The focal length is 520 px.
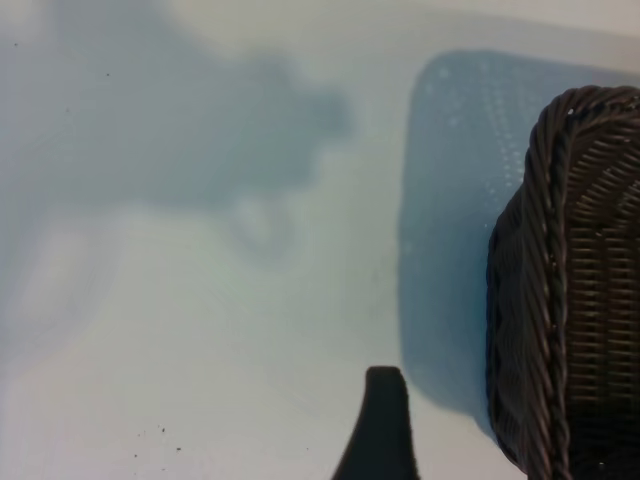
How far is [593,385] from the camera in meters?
0.236

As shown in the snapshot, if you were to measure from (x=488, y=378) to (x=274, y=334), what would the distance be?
0.097 meters

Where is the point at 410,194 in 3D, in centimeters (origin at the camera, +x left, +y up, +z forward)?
(-3.9, 1.5, 24.2)

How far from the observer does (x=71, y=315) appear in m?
0.216

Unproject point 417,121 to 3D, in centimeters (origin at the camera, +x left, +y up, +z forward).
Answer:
(-4.3, 5.0, 24.7)

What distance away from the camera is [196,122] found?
0.762ft

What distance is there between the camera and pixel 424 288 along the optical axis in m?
0.238

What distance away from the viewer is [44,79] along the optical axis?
22.6 centimetres

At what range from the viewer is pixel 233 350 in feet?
0.731

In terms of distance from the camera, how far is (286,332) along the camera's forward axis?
0.744ft

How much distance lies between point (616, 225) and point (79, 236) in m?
0.241

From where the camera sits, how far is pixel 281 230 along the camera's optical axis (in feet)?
0.761

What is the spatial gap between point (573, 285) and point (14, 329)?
0.802ft

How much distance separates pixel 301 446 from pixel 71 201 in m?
0.143

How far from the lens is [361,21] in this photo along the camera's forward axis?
0.813ft

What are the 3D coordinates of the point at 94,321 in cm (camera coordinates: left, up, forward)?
(9.7, -4.0, 21.7)

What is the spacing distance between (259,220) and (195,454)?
10.1cm

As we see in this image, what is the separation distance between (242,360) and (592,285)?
0.538ft
